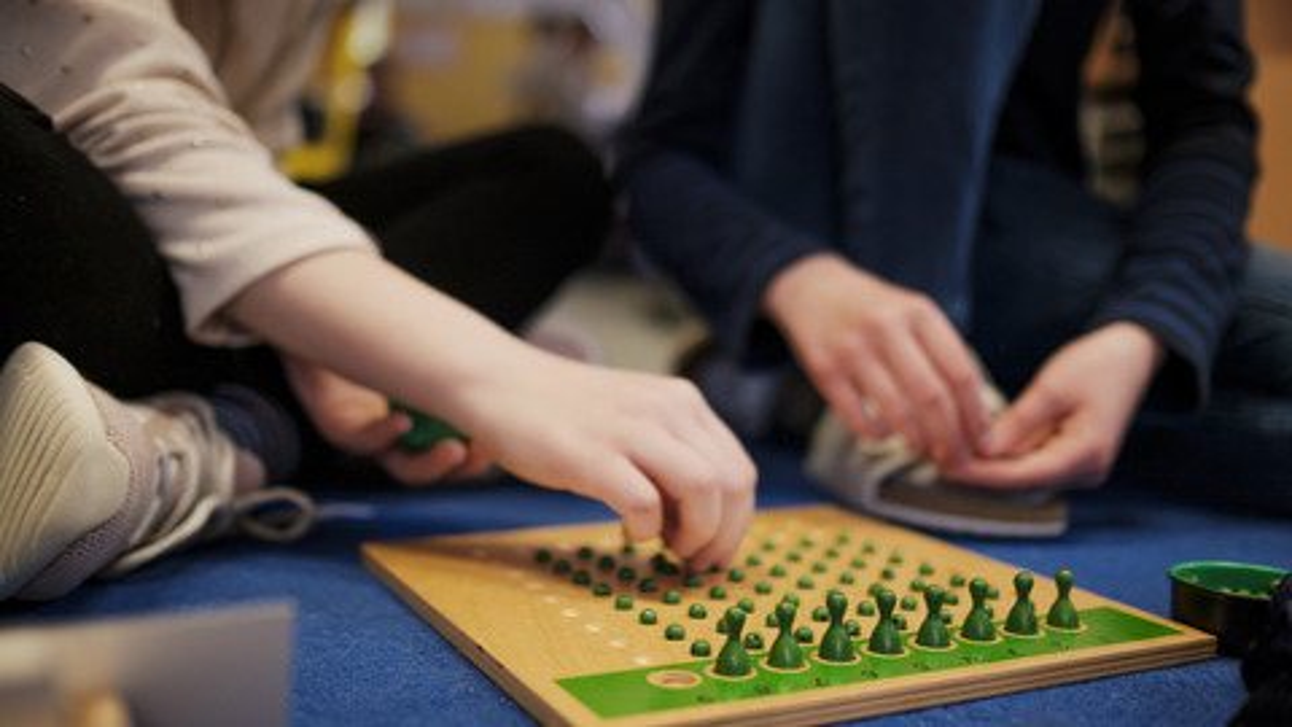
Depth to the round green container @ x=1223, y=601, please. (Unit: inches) 33.7 in
